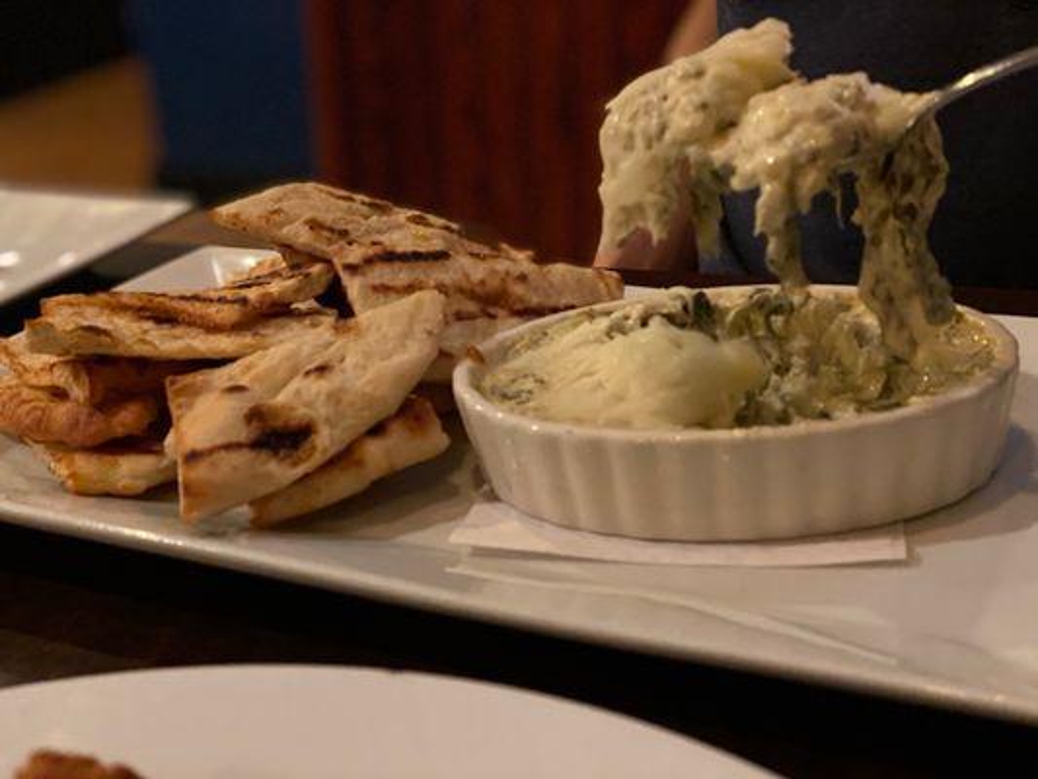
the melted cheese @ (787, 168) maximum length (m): 0.103
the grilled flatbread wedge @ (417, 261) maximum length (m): 0.127
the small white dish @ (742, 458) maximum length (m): 0.137
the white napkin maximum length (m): 0.122
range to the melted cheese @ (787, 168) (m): 0.590
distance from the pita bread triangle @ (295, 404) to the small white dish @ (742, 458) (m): 0.123
